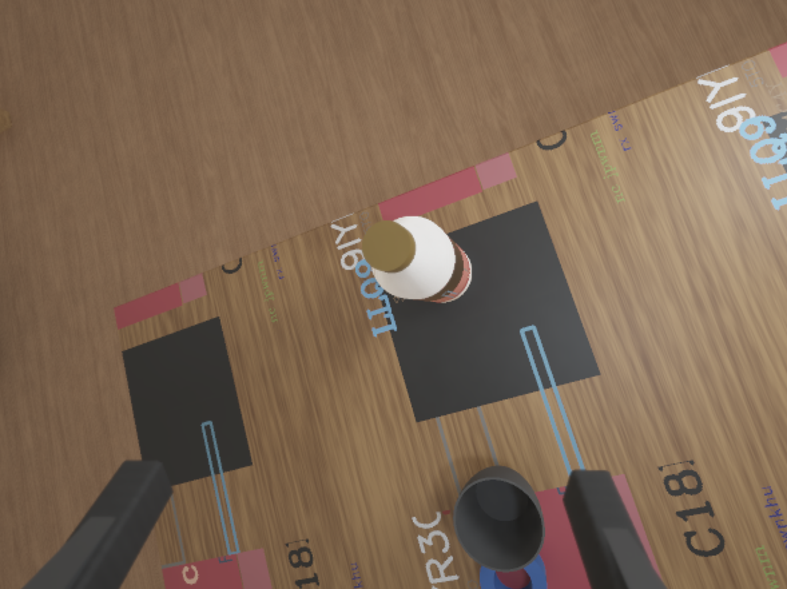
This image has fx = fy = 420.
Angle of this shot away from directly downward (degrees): 18
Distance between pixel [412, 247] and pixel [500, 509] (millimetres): 269
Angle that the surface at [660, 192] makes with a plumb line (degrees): 90
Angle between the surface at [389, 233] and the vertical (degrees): 90
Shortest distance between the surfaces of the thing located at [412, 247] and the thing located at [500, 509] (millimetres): 143
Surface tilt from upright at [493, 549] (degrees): 8
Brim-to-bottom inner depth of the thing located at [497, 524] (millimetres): 55
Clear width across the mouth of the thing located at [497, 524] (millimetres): 65
